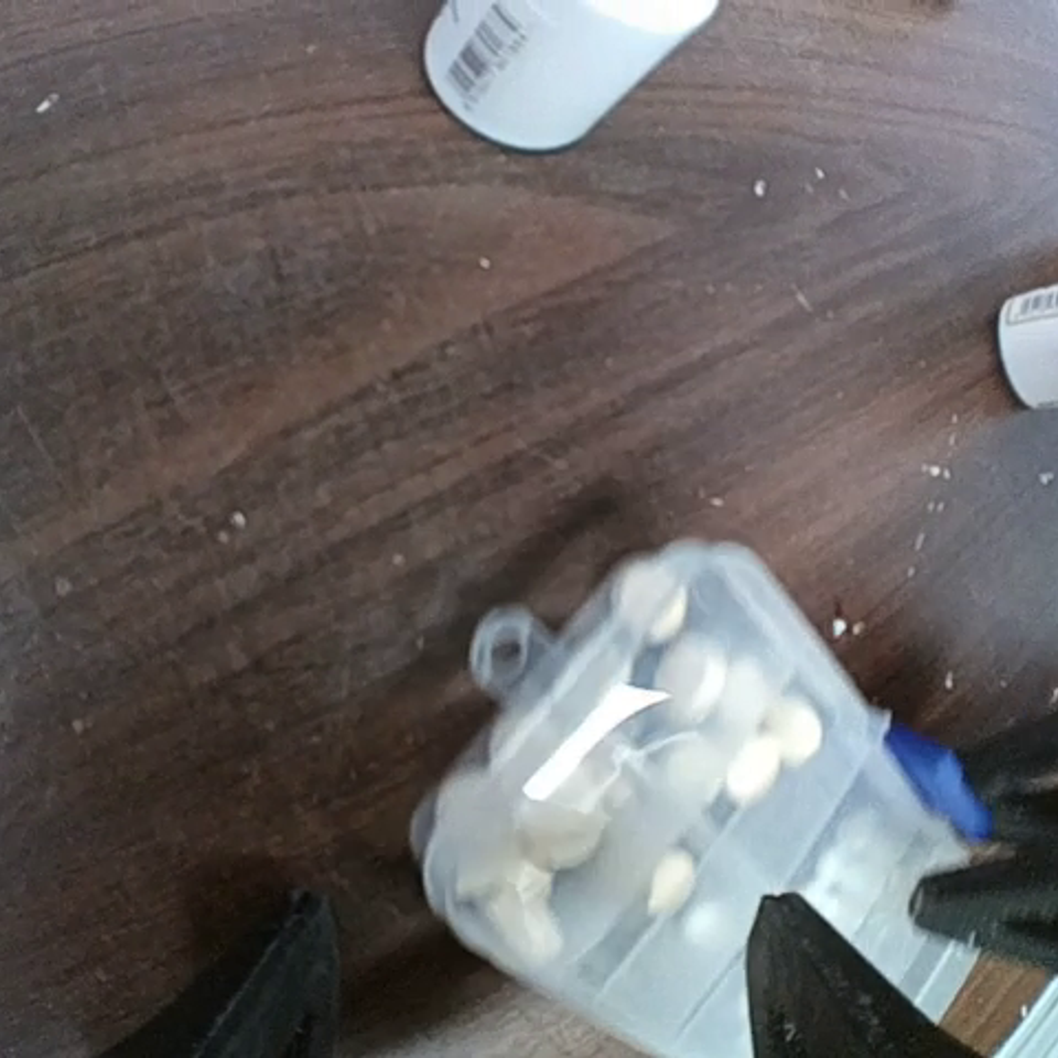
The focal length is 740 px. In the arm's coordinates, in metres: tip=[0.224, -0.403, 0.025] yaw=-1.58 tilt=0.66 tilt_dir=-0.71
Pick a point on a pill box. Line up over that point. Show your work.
Pill box: at (679, 761)
Going straight down, the gripper lands at: (526, 921)
Gap right in the picture ~ 0.025 m
Gap up in the picture ~ 0.022 m
Picture right, in the arm's axes = (cos(yaw), sin(yaw)) = (cos(-1.58), sin(-1.58)) = (-0.009, -1.000)
Picture up, in the arm's axes = (-sin(yaw), cos(yaw)) = (1.000, -0.009)
Move = gap right * picture right + gap up * picture up = 0.025 * (-0.009, -1.000) + 0.022 * (1.000, -0.009) = (0.022, -0.025) m
New position = tip + move = (0.224, -0.403) + (0.022, -0.025) = (0.246, -0.428) m
Length of the move = sqrt(0.022**2 + (-0.025)**2) = 0.033 m
Lined up before the move (within 0.02 m)? 0.033 >= 0.02, so no
